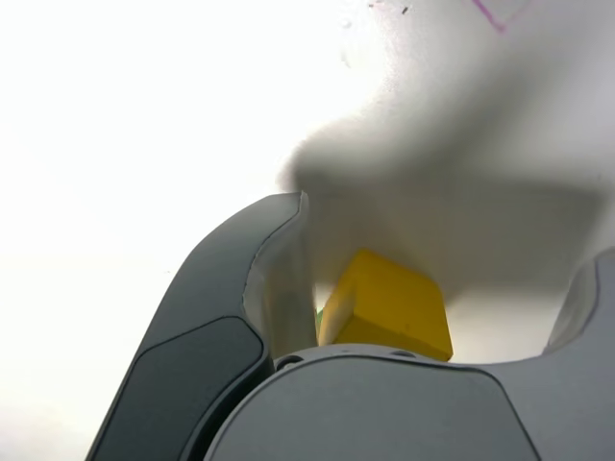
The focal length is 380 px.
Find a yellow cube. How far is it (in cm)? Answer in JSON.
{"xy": [385, 304], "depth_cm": 13.9}
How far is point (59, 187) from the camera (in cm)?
17.1
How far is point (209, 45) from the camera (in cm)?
12.7
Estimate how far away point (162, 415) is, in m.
0.06
